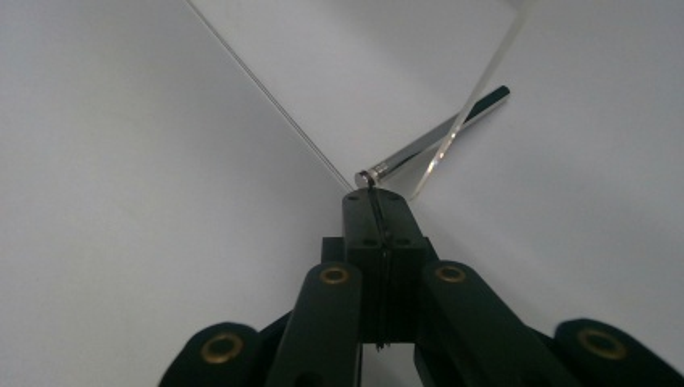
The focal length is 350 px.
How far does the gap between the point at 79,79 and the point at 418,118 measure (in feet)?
0.485

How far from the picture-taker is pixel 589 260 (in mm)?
114

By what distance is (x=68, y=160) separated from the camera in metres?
0.137

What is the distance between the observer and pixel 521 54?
0.149 meters

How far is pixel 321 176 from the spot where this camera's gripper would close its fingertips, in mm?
27

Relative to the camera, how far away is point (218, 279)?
117mm

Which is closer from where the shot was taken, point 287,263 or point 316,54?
point 287,263

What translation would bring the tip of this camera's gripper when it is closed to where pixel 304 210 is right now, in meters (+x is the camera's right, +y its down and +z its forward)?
(-0.022, 0.000, 0.013)

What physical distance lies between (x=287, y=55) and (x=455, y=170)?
0.294 feet

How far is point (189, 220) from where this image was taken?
0.125 m

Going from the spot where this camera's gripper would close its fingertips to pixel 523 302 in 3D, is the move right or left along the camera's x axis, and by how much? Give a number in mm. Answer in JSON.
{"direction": "right", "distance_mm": 49}

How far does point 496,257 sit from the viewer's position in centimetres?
11.6

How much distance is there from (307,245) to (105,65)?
0.126 m

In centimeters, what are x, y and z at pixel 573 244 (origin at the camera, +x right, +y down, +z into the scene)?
(7.8, 1.7, 11.6)

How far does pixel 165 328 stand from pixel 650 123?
18.9 centimetres

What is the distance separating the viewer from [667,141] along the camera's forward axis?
0.130m

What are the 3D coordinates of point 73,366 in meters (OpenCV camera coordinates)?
(-0.083, 0.054, 0.108)

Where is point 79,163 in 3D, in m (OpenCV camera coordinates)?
(-0.103, -0.012, 0.137)

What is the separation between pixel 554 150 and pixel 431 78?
0.055 metres

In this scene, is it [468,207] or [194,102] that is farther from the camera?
[194,102]

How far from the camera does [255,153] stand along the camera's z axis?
5.30 inches

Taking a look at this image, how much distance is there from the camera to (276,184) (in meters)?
0.129

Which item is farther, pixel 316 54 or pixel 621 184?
pixel 316 54

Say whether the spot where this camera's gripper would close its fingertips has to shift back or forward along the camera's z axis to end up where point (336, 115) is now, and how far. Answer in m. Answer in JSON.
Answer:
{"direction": "forward", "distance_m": 0.027}

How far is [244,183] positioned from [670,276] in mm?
145
